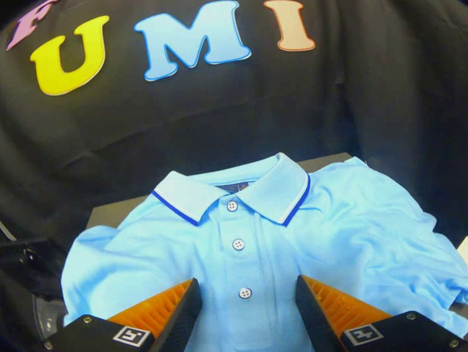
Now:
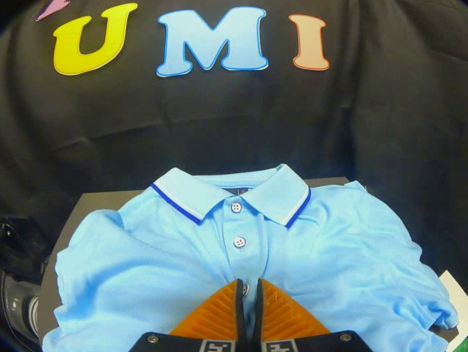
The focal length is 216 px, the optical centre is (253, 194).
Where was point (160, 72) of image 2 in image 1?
[148, 77]
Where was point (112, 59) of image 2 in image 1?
[97, 72]
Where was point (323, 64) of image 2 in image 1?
[309, 44]
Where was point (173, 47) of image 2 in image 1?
[155, 52]
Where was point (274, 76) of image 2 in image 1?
[260, 63]
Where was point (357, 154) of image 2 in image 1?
[358, 128]
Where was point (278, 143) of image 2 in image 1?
[278, 127]
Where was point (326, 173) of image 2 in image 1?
[330, 150]
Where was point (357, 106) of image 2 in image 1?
[349, 81]
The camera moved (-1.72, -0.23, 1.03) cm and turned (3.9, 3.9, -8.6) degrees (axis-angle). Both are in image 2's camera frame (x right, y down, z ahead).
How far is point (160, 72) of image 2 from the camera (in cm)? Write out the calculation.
Same point in image 1: (148, 77)
Lens distortion: too large to triangulate
Estimated depth ≈ 55.0 cm
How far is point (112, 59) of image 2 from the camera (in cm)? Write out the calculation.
Same point in image 1: (97, 72)
Lens distortion: too large to triangulate
Estimated depth ≈ 45.4 cm
